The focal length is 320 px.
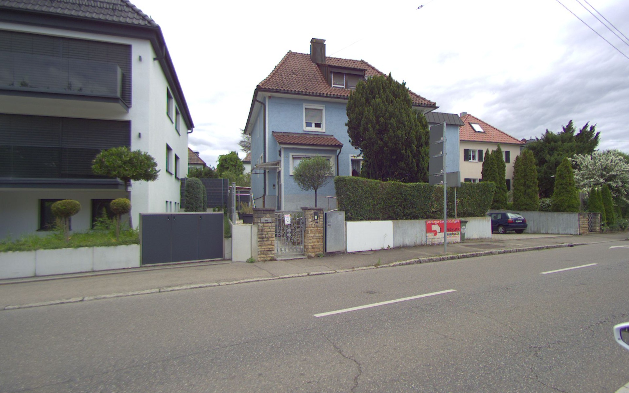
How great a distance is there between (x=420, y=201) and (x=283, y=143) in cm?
756

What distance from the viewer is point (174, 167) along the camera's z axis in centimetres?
1945

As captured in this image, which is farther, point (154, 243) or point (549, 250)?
point (549, 250)

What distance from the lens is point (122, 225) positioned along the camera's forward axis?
10.3m

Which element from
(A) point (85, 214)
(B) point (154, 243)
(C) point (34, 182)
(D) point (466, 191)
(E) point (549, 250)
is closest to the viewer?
(B) point (154, 243)

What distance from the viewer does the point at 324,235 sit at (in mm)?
9768

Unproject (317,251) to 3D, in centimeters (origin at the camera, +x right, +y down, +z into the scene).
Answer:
(3, 152, 974)

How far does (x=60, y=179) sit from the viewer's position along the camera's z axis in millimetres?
9865

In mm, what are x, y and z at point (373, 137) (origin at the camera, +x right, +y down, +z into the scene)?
(2331, -2441, 13328)

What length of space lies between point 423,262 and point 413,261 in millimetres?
242

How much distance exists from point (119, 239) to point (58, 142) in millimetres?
5992

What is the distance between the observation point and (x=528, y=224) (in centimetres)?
2163

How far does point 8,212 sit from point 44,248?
22.1ft

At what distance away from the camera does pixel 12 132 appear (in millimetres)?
10583

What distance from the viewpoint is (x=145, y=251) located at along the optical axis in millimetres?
7911

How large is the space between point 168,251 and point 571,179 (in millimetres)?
23271

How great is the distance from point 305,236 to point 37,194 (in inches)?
395

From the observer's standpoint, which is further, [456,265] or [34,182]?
[34,182]

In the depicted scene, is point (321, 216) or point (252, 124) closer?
point (321, 216)

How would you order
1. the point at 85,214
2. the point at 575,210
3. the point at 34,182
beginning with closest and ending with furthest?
the point at 34,182
the point at 85,214
the point at 575,210

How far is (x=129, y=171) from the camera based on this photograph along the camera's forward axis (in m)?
9.02

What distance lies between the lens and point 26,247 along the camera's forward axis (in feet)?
22.1

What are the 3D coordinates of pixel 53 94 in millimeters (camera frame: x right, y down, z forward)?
(-8070, -3080, 9875)
